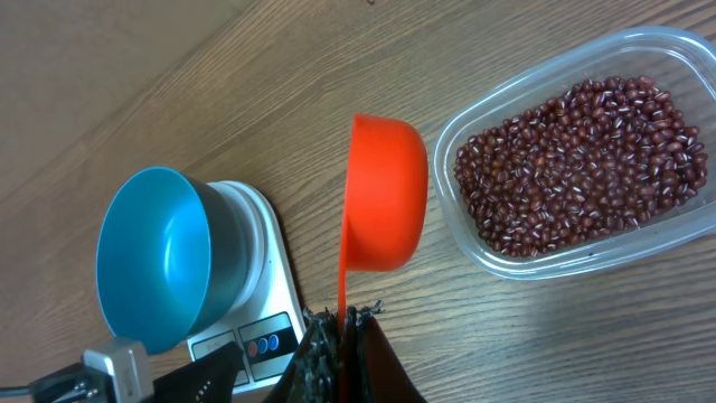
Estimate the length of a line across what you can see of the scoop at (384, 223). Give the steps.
True size: about 2.3 cm
Opposite edges: (343, 219), (421, 227)
Size in the image = sqrt((421 - 343)^2 + (227 - 219)^2) = 78 px
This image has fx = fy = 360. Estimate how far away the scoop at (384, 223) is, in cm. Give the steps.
Distance = focal length * true size / size in the image = 360 * 2.3 / 78 = 10.6 cm
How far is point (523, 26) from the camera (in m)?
0.296
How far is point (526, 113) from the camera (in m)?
0.244
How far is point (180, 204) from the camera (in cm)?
38.4
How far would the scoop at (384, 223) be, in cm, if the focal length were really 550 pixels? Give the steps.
Distance = focal length * true size / size in the image = 550 * 2.3 / 78 = 16.2 cm
